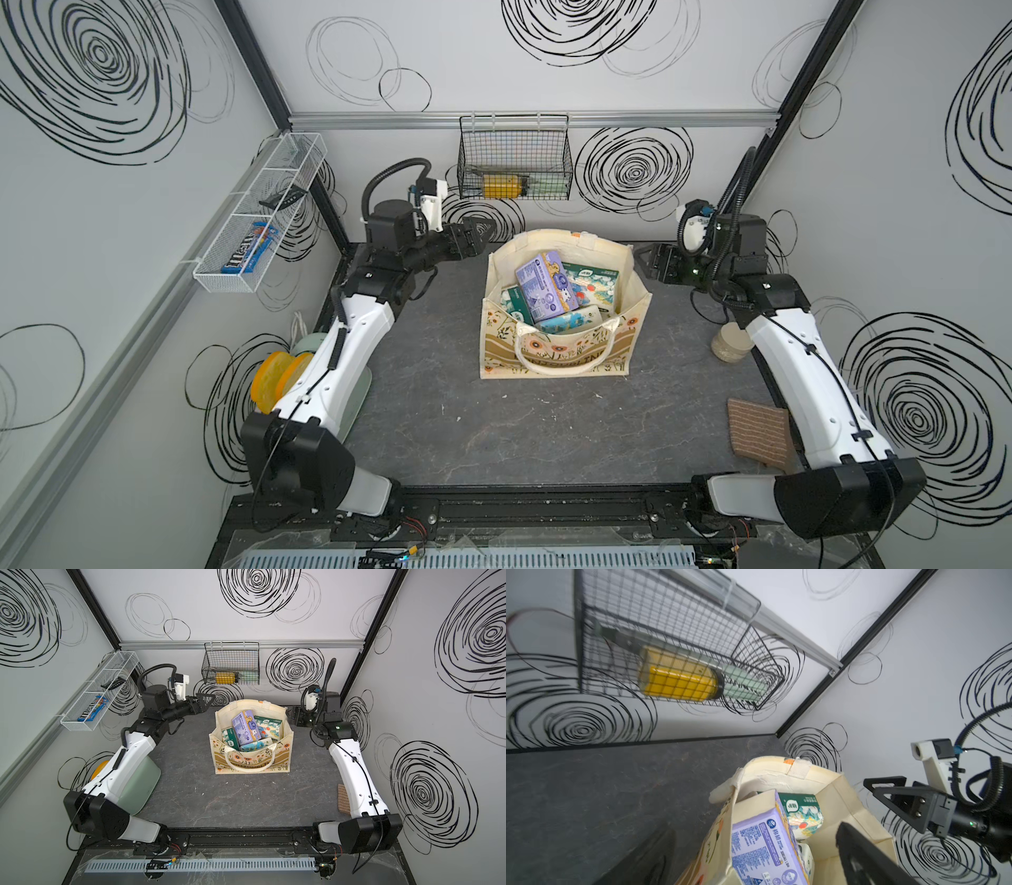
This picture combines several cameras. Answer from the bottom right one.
Quick one: lateral offset from the jaws to the canvas bag at 836,799? No need to be exact.
Should be 16 centimeters to the right.

How far does the arm still need to advance before the fingertips are even with the canvas bag at 836,799? No need to be exact.
About 20 centimeters.

